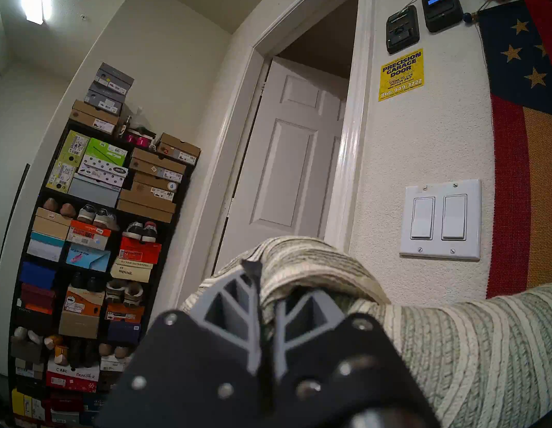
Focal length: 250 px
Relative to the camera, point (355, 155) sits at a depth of 51 centimetres.
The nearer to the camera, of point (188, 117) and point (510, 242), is point (510, 242).
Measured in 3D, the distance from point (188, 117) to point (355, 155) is 152 centimetres.
